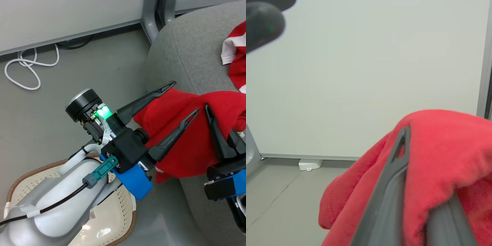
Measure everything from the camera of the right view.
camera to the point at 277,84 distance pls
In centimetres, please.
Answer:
Relative to the camera, the point at 277,84 sits at a depth of 81.9 centimetres.
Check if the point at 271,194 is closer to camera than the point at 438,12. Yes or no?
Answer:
no
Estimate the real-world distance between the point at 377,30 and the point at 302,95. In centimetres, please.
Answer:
The actual distance between the point at 377,30 and the point at 302,95 is close to 37.9 centimetres.
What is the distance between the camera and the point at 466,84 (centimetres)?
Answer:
The point at 466,84 appears at a camera distance of 60.7 centimetres.
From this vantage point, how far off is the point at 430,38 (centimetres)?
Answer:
The distance between the lens and the point at 430,38 is 58.0 centimetres.
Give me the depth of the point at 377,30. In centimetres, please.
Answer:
The distance between the lens and the point at 377,30 is 62.1 centimetres.
